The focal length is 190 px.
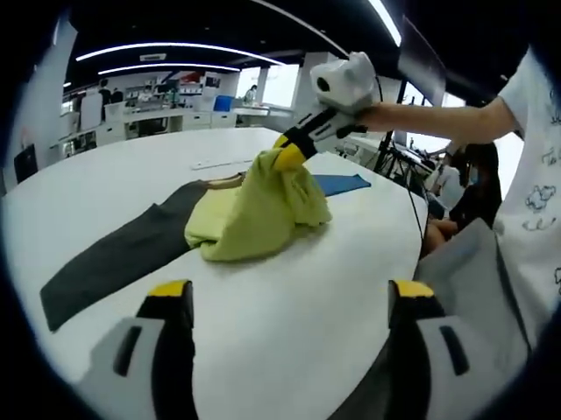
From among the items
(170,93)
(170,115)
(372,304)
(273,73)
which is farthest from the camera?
(273,73)

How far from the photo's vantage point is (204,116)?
2057 mm

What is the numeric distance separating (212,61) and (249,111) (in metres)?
4.760

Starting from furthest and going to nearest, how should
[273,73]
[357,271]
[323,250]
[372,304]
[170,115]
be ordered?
[273,73], [170,115], [323,250], [357,271], [372,304]

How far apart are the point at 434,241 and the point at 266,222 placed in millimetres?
737

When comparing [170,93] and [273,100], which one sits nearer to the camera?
[170,93]

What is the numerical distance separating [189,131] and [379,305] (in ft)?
3.766

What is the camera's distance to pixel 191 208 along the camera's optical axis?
0.321 metres

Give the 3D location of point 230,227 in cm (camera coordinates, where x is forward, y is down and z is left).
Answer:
(23.8, 2.9, 7.7)

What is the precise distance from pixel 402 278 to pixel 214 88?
282.7cm

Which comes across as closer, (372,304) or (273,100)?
(372,304)

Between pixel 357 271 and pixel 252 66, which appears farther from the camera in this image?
pixel 252 66

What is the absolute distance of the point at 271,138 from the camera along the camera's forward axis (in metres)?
1.008

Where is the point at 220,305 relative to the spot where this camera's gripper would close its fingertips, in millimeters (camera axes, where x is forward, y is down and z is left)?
(61, 68, 78)

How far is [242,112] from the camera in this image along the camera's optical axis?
264.4 centimetres

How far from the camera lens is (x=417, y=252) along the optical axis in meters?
0.343

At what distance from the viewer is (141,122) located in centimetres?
206.7

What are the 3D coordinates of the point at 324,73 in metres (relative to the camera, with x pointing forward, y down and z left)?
(0.187, -0.166, -0.046)

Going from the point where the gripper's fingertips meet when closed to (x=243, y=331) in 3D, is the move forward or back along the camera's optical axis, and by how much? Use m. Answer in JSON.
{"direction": "forward", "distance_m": 0.040}

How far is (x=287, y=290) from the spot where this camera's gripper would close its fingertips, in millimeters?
118

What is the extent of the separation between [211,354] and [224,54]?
7272 millimetres

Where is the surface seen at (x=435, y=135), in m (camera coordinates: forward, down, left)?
(0.228, -0.123, -0.255)

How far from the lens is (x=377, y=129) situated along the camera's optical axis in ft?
0.816

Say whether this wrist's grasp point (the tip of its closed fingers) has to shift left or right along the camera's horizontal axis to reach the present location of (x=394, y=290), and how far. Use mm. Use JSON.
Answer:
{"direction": "right", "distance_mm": 66}

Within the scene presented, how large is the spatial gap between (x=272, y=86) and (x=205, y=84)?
251.3 cm

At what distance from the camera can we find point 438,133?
0.724 feet

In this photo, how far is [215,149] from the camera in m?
0.675
